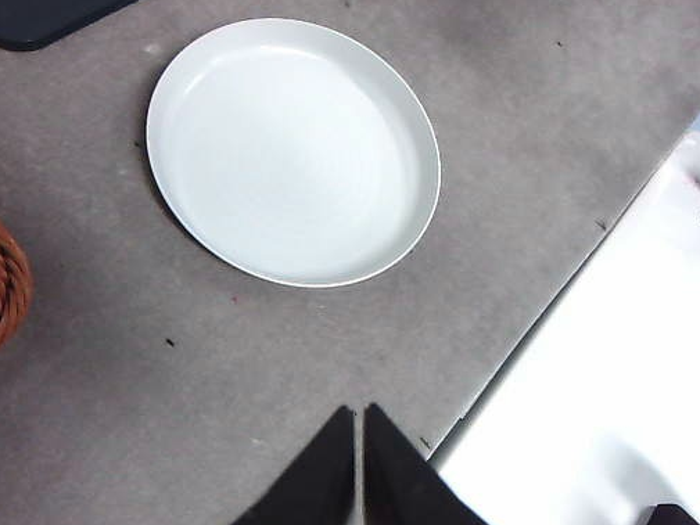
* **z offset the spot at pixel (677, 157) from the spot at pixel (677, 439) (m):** 0.096
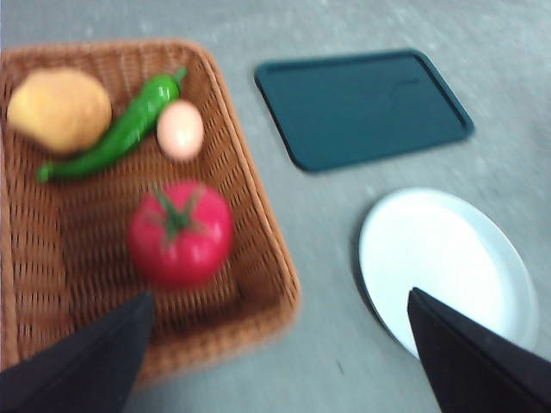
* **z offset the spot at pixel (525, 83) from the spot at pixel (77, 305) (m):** 0.318
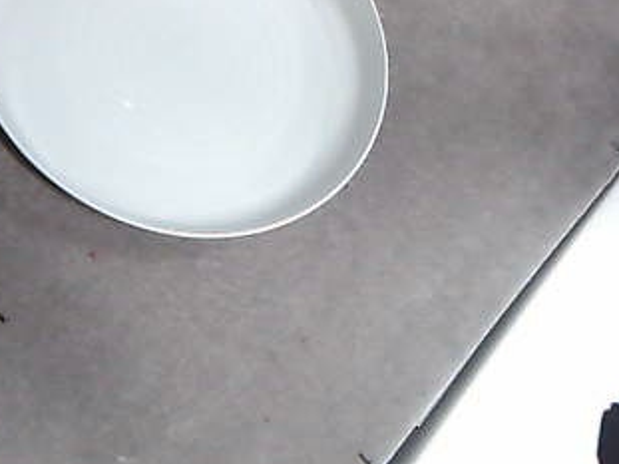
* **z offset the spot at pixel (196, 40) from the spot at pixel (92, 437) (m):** 0.065
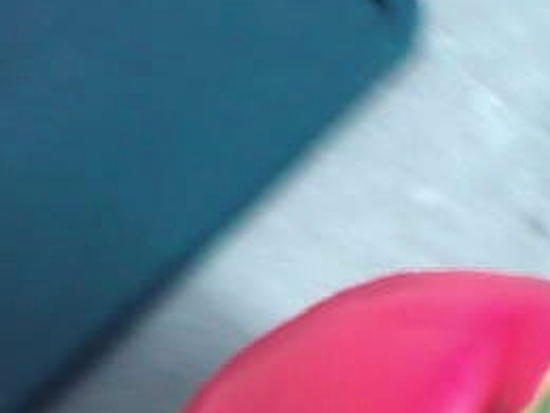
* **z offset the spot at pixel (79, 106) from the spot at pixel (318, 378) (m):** 0.235
